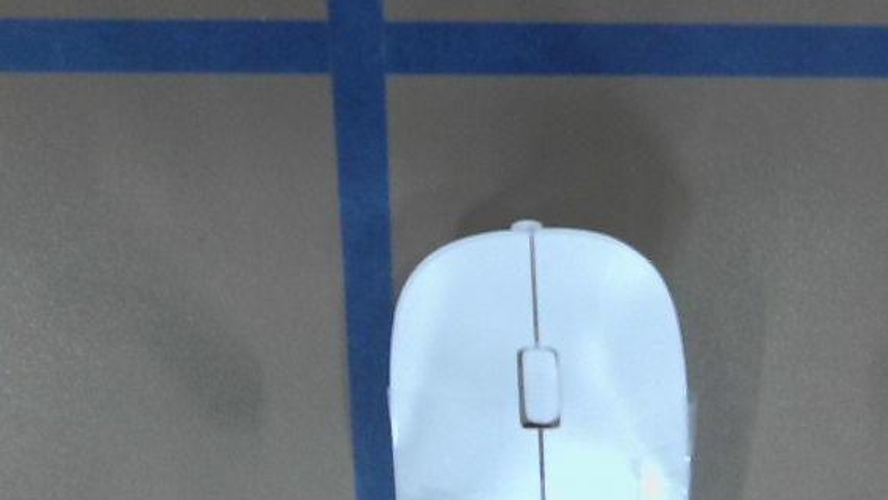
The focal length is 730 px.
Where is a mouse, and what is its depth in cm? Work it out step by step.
Location: (541, 394)
Opposite edges: (390, 379), (685, 379)
Apparent size = 685 - 390 = 295 px
Real size ≈ 5.8 cm
Distance from the camera = focal length × real size / apparent size = 730 × 5.8 / 295 = 14.4 cm
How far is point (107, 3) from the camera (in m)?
0.133
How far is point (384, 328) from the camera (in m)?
0.157
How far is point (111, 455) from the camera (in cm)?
16.7
